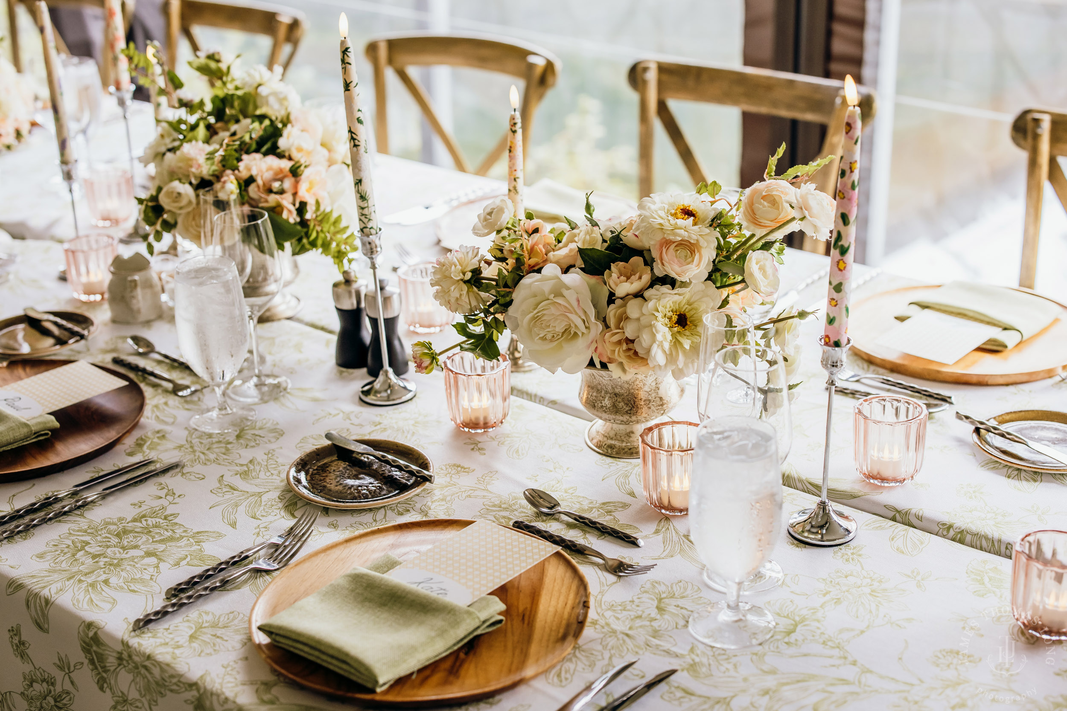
How wide should I open the fingers to get around the folded green linen napkin at pixel column 379, row 625 (metres)? Number only.
0.10
How wide should I open the fingers to get around the wine glass at pixel column 734, row 522 (metres)? Number only.
0.07
How far away does the folded green linen napkin at pixel column 379, row 625 sit from the point where this was shot (metres)? Number only.
1.19
Give the true size of the silver candlestick holder at pixel column 824, row 511 along its longest axis. Measure in metres. Number only.
0.17
Of the wine glass at pixel column 734, row 522 and the silver candlestick holder at pixel column 824, row 511, which is a longer way from the camera?
silver candlestick holder
